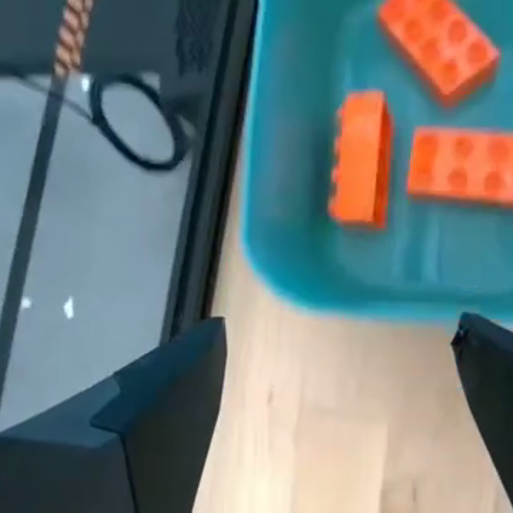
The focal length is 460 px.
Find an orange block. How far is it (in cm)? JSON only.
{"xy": [472, 166], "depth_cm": 20.1}
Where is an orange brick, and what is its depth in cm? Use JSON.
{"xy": [358, 205], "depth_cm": 20.6}
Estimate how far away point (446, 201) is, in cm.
22.2
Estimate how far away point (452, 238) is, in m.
0.221
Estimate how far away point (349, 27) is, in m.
0.249
